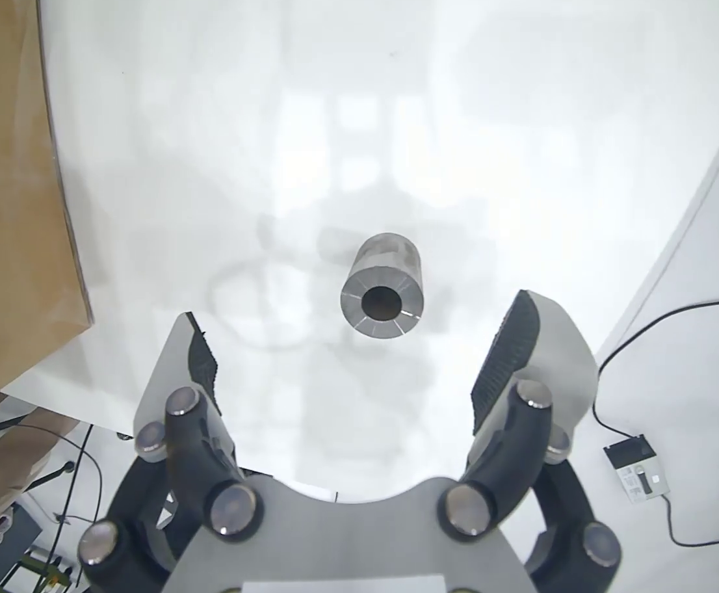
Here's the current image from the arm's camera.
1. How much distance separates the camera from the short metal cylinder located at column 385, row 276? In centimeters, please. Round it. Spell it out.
Fourteen centimetres.
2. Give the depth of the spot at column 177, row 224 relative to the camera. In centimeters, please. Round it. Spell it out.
Twenty centimetres.
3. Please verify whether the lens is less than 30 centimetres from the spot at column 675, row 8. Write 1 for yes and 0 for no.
1
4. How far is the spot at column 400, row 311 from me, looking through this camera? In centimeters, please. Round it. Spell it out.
Fifteen centimetres.
